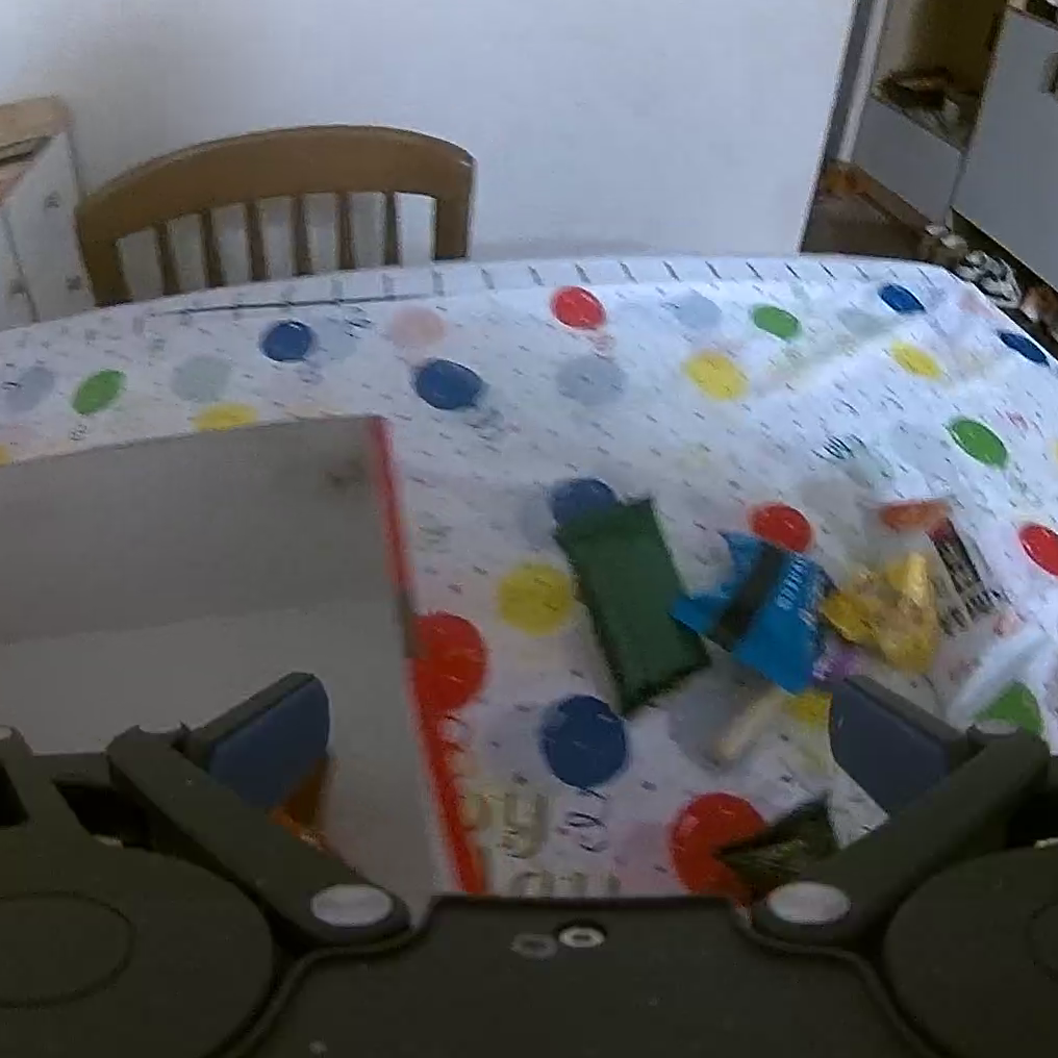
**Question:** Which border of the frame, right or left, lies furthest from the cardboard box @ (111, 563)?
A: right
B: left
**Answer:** A

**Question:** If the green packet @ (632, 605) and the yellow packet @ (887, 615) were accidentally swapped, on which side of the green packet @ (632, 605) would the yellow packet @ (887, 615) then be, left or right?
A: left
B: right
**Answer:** A

